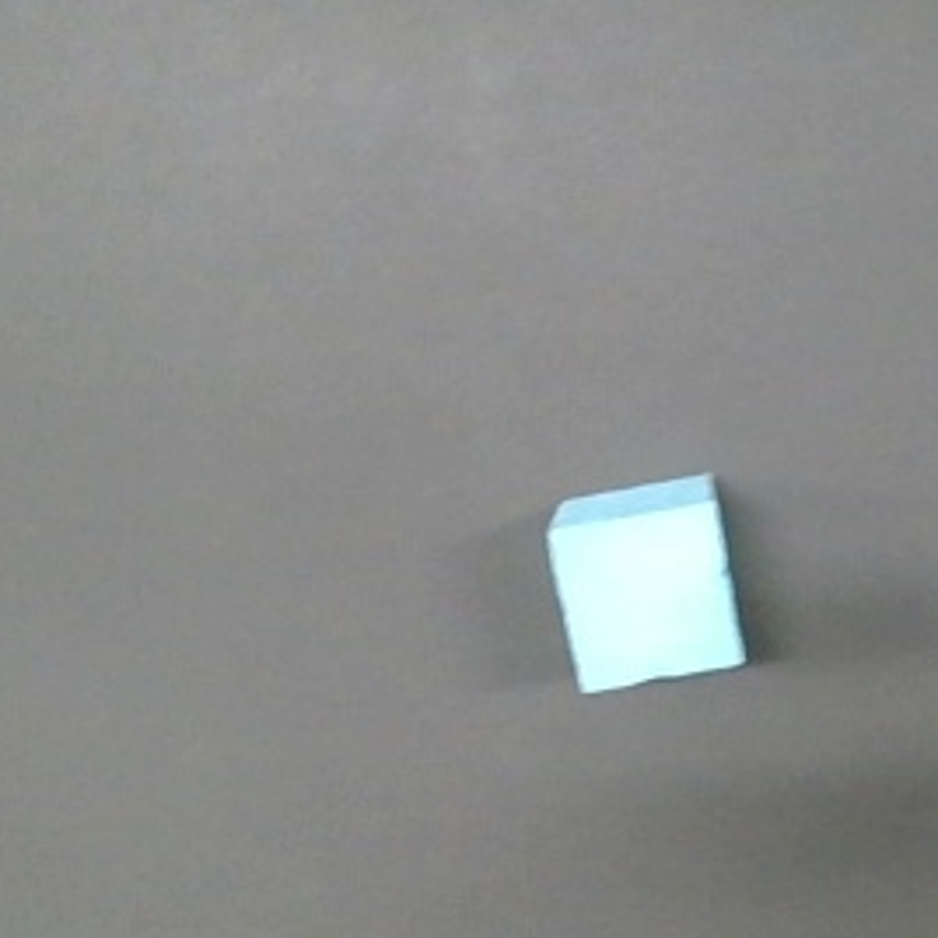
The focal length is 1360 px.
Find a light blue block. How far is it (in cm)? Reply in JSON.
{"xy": [642, 582], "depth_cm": 47.9}
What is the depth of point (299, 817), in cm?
57.5
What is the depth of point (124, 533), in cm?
54.5
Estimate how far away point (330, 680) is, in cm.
55.9
